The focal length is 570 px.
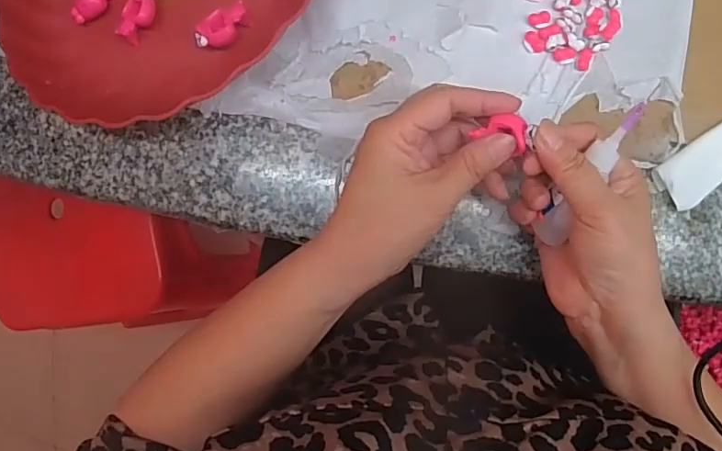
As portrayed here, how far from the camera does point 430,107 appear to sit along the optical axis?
285 millimetres

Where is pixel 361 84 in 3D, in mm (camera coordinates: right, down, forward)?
(-1, -87, 344)

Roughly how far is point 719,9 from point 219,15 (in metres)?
0.348

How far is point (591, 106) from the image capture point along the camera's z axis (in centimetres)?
32.8

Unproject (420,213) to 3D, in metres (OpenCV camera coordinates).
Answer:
(0.030, -0.006, 0.286)

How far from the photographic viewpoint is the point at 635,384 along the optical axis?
0.960 ft

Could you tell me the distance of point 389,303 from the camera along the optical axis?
472mm

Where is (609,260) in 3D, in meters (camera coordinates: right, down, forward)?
(0.124, 0.018, 0.263)

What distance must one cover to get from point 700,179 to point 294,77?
0.902ft

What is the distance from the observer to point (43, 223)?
0.650 metres

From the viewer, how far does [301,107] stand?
1.132ft

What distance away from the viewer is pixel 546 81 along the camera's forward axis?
1.077 feet

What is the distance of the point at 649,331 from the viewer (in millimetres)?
271

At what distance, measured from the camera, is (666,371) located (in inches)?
10.99
